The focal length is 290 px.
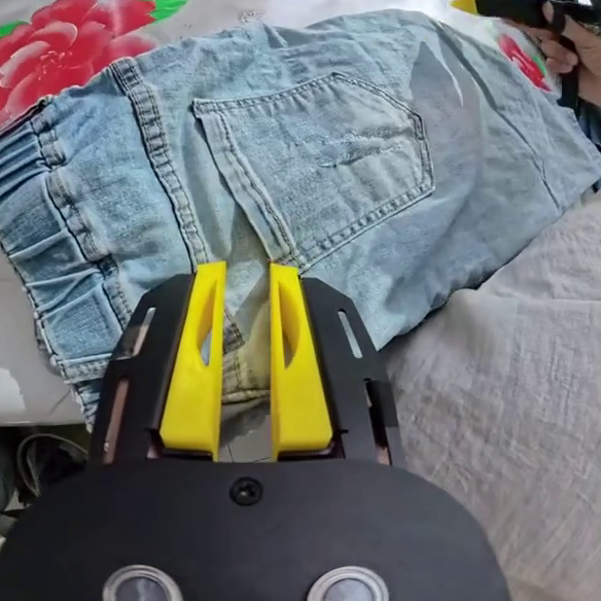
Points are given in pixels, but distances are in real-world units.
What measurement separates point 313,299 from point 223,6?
29.1 cm

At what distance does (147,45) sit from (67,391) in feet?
0.929

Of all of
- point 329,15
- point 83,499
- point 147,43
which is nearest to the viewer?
point 83,499

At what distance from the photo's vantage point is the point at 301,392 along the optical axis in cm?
7.7

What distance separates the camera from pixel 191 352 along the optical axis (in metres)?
0.081

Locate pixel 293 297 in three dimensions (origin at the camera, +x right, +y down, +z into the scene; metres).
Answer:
(-0.002, -0.001, 0.105)

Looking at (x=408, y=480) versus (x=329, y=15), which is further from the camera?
(x=329, y=15)

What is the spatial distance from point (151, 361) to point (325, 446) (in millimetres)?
52

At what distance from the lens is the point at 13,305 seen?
134 millimetres

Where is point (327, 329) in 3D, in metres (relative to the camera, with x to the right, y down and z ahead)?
(0.009, 0.009, 0.094)

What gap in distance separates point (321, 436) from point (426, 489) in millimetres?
28

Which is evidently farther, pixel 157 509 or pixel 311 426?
pixel 311 426

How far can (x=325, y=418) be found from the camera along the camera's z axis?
72mm

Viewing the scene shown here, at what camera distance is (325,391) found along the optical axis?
7.8 cm

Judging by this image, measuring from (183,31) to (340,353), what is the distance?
0.279 metres

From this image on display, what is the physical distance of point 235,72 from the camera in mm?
148

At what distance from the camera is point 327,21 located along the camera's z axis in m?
0.189

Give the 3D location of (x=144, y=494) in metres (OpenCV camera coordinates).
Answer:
(-0.029, 0.040, 0.045)

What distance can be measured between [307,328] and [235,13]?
0.291m

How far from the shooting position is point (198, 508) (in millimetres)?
45

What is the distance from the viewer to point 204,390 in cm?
7.2

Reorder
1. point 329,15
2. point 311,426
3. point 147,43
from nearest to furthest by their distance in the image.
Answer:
point 311,426
point 147,43
point 329,15

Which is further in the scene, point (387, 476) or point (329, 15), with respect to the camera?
point (329, 15)
